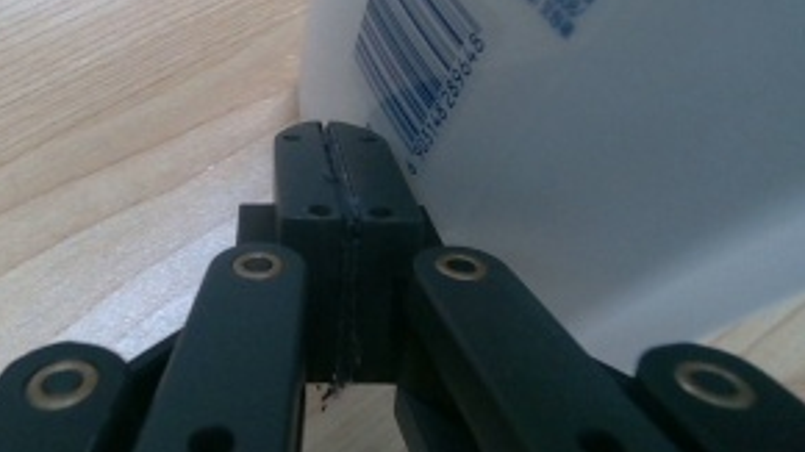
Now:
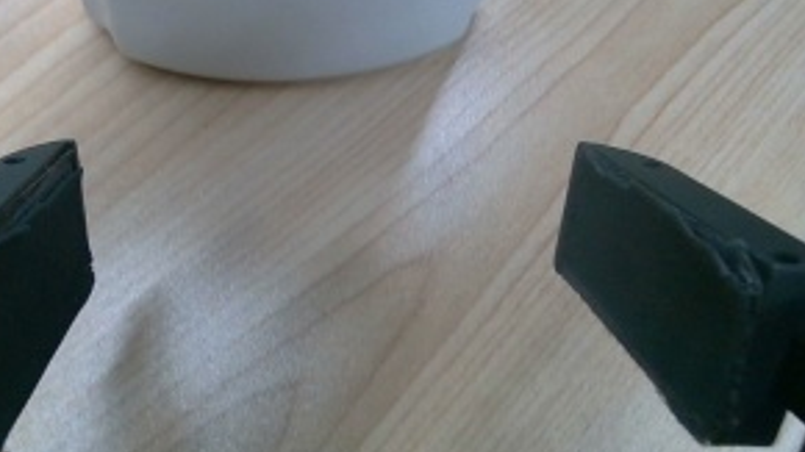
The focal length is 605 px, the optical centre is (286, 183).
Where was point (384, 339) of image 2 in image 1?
out of view
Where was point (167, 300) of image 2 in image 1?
hidden
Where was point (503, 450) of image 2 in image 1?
out of view
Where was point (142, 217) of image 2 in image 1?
hidden
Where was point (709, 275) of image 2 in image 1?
on the gripper
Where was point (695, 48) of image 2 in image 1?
out of view
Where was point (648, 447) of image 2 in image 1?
out of view
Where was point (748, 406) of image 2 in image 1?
on the gripper
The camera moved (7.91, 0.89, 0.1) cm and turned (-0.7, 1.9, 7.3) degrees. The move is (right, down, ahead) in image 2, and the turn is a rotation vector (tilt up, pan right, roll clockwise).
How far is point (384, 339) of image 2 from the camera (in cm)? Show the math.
In image 1: out of view, so can't triangulate
Depth ≈ 12.4 cm
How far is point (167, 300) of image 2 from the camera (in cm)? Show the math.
In image 1: hidden, so can't triangulate
Depth ≈ 12.7 cm
